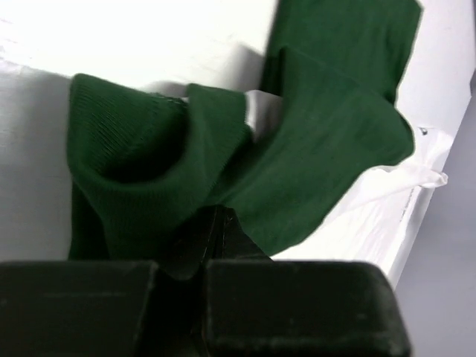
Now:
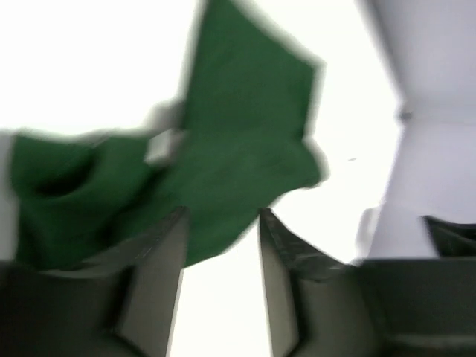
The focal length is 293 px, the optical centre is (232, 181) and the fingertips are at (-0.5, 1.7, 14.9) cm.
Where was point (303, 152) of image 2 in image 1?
[402, 119]
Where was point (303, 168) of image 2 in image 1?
[395, 140]
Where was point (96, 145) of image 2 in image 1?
[188, 96]
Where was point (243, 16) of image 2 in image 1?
out of view
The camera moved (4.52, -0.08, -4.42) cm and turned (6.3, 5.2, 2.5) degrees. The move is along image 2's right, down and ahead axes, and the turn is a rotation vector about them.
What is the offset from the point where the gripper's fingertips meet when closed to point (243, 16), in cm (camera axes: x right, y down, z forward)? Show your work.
In image 1: out of view, so can't triangulate
Depth by eye ≈ 22.1 cm
Right of the camera ≈ 0.9 cm
Down from the camera ≈ -12.6 cm
Offset = (right, down, depth) − fingertips = (0.9, -12.6, 22.1) − (-0.5, 1.7, 14.9) = (1.4, -14.3, 7.2) cm
Is that point where the fingertips would close? no
